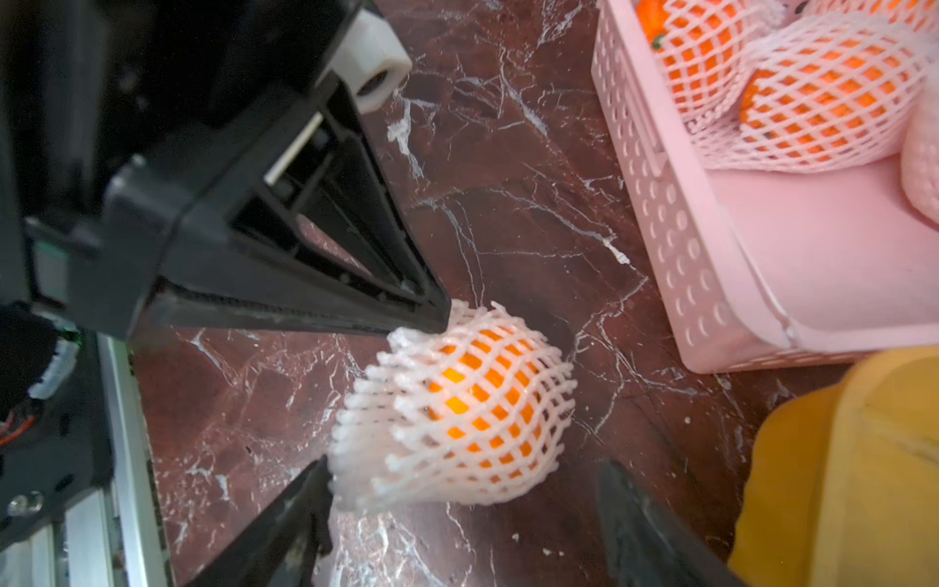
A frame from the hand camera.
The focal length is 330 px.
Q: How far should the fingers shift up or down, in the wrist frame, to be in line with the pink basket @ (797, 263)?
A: Up by 1.5 cm
